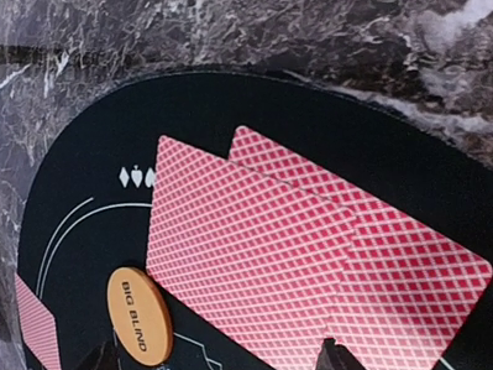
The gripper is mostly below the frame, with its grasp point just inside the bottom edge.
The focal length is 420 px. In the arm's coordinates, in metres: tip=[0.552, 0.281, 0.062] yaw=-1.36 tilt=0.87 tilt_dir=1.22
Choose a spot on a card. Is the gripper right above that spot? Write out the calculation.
Card: pixel (248, 249)
Spot straight below the gripper: (308, 318)
Gap right in the image ≈ -0.025 m
Gap up in the image ≈ 0.019 m
Image right, in the arm's axes = (cos(yaw), sin(yaw)) = (cos(-1.36), sin(-1.36)) = (0.209, -0.978)
Image up, in the arm's axes = (-sin(yaw), cos(yaw)) = (0.978, 0.209)
Move = gap right × image right + gap up × image up = -0.025 × (0.209, -0.978) + 0.019 × (0.978, 0.209) = (0.013, 0.028) m
Goal = tip + move = (0.552, 0.281) + (0.013, 0.028) = (0.565, 0.309) m
Distance to move = √(0.013² + 0.028²) = 0.031 m
Lined up (within 0.02 m)? 0.031 ≥ 0.02, so no
